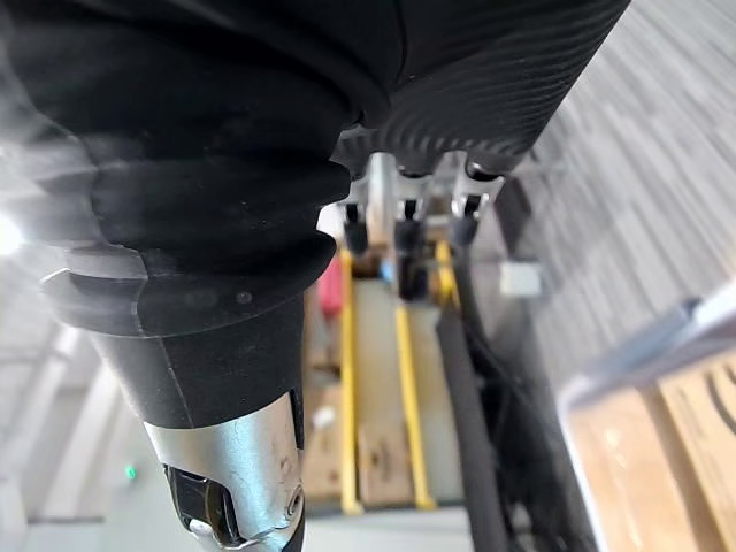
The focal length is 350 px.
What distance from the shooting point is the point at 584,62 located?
0.072 meters

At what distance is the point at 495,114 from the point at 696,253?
40.84 inches

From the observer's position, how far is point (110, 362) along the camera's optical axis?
0.218ft

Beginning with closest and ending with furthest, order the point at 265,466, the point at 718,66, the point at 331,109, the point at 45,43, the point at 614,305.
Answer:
the point at 45,43, the point at 331,109, the point at 265,466, the point at 718,66, the point at 614,305

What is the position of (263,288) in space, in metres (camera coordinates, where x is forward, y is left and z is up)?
(0.063, 0.017, 0.000)

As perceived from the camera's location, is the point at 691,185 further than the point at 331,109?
Yes

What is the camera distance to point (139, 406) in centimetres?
7.3

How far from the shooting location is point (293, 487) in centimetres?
10.4

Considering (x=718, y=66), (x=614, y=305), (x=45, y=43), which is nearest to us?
(x=45, y=43)

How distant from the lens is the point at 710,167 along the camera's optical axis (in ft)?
2.479

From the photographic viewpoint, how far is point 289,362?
0.279 feet

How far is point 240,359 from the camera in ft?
0.245

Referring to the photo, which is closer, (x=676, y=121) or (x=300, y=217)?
(x=300, y=217)

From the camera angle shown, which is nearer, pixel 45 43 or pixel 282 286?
pixel 45 43

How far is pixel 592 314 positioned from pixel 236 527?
4.286 ft

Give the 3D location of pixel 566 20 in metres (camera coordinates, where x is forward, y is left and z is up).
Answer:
(0.062, -0.038, 0.049)

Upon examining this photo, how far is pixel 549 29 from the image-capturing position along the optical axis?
0.059 m

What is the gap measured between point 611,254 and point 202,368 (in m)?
1.245

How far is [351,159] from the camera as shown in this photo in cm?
10.2

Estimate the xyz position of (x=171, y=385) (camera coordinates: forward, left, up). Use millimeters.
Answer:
(71, 38, -20)

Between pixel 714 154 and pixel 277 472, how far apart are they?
1087mm

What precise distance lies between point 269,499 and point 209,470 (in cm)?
2.1

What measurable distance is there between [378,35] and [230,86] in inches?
0.93
